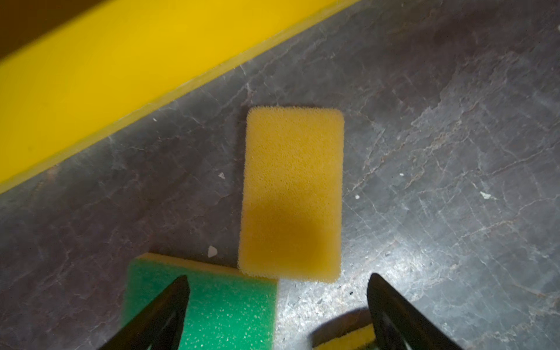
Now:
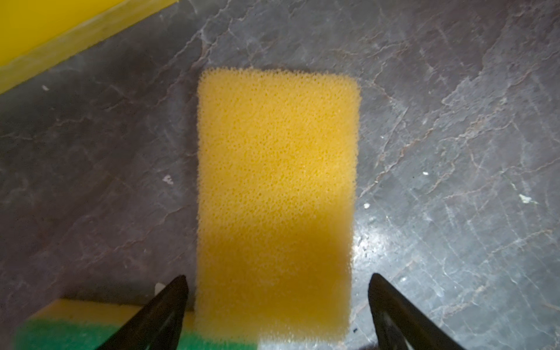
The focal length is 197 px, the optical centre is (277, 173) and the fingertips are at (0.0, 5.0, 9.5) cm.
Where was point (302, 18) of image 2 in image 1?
[310, 74]
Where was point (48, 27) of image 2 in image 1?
[164, 87]
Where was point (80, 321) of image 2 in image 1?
[164, 262]
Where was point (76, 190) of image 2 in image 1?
[165, 181]
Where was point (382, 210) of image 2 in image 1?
[369, 200]
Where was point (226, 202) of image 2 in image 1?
[260, 184]
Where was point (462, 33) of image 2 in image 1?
[422, 78]
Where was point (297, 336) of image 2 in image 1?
[304, 276]
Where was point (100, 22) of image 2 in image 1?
[192, 82]
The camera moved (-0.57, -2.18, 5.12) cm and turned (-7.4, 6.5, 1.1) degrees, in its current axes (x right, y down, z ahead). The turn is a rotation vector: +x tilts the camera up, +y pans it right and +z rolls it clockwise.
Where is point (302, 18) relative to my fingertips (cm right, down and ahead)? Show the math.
In image 1: (310, 74)
Lens distortion: small
Without the rotation = (310, 74) rotated by (7.4, -6.5, -1.1) degrees = (287, 41)
Shift in y = 41 - 18 = 23 px
Pixels from centre = 41 - 173 = -132 px
Depth = (focal length * move down - pixels from centre * move ahead) / shift = (197 * (-2.18) - (-132) * 5.12) / 23 = (-429.46 - (-675.84)) / 23 = 246.38 / 23 = 10.7 cm
Right of the camera ≈ 1.3 cm
Down from the camera ≈ -7.9 cm
From the fingertips = (right, down, depth) - fingertips = (1.3, -7.9, 10.7) - (0.0, 5.0, 9.5) = (1.3, -12.9, 1.2) cm
Between the fingers? no
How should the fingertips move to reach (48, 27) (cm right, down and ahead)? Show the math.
In image 1: (164, 87)
Lens distortion: small
Without the rotation = (164, 87) rotated by (7.4, -6.5, -1.1) degrees = (120, 49)
Shift in x = 120 - 48 = 72 px
Pixels from centre = 120 - 277 = -157 px
Depth = (focal length * move right - pixels from centre * move ahead) / shift = (197 * (-0.57) - (-157) * 5.12) / 72 = (-112.29 - (-803.84)) / 72 = 691.55 / 72 = 9.6 cm
Right of the camera ≈ -11.2 cm
Down from the camera ≈ -6.7 cm
From the fingertips = (right, down, depth) - fingertips = (-11.2, -6.7, 9.6) - (0.0, 5.0, 9.5) = (-11.2, -11.7, 0.1) cm
Between the fingers? no
